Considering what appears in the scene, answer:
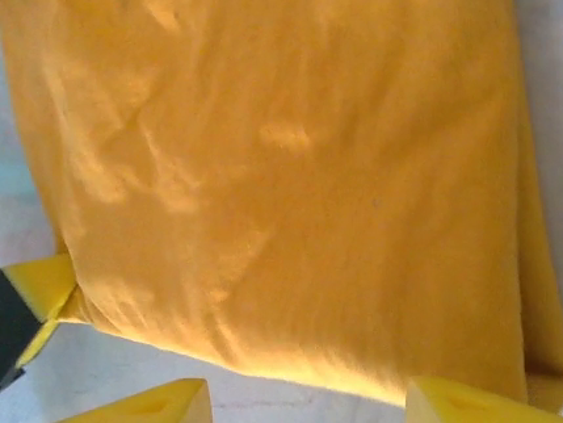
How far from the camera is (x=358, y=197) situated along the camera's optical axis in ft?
0.441

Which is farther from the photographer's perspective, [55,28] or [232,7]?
[55,28]

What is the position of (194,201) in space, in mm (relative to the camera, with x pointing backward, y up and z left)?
(-182, 3, 30)

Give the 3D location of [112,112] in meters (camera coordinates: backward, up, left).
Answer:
(-0.211, 0.040, 0.068)

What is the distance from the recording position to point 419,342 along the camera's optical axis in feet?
0.402

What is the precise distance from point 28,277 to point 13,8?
0.137 meters

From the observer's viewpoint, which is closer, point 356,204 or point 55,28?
point 356,204

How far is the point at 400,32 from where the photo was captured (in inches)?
4.68

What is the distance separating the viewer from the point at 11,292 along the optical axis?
0.860ft

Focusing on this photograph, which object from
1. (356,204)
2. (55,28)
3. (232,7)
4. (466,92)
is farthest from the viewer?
(55,28)

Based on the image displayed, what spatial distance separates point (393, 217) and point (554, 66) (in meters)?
0.048

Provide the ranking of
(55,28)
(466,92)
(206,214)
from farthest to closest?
(55,28) → (206,214) → (466,92)

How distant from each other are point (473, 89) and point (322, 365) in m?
0.083

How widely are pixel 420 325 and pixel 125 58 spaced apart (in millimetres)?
150

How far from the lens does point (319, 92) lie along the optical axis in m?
0.139

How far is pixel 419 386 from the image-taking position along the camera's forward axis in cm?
8.6

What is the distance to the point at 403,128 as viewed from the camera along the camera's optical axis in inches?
4.81

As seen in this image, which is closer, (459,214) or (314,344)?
(459,214)

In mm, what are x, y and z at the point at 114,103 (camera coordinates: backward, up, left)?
(-208, 43, 67)

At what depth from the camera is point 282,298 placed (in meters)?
0.156

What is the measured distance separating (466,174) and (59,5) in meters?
0.191

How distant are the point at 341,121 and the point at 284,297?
5.6 cm

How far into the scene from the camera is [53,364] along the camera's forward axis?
1.285ft
